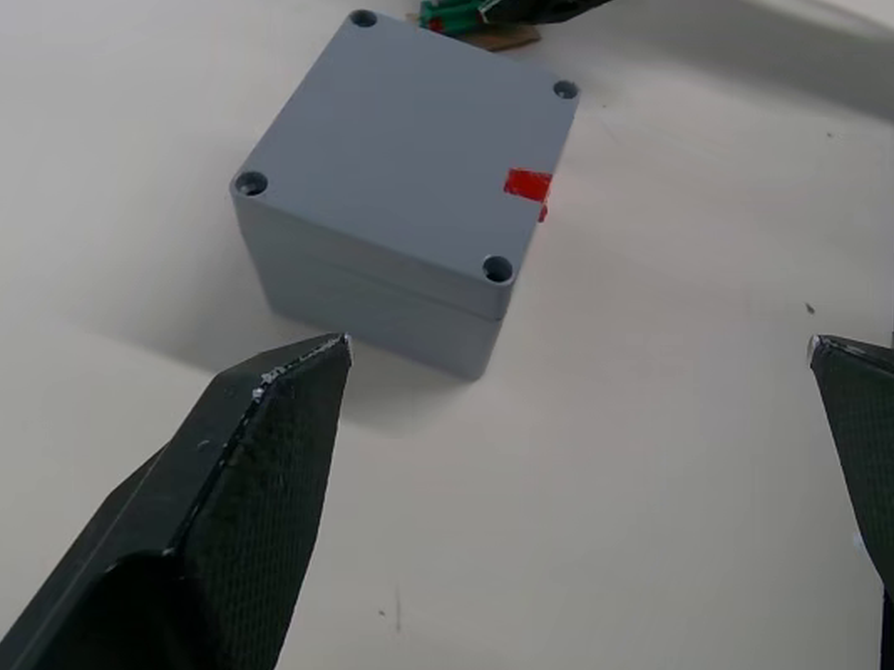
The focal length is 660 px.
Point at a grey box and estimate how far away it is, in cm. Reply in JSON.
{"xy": [387, 233], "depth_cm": 15.5}
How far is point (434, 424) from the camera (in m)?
0.20
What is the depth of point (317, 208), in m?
0.15
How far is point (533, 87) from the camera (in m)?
0.19
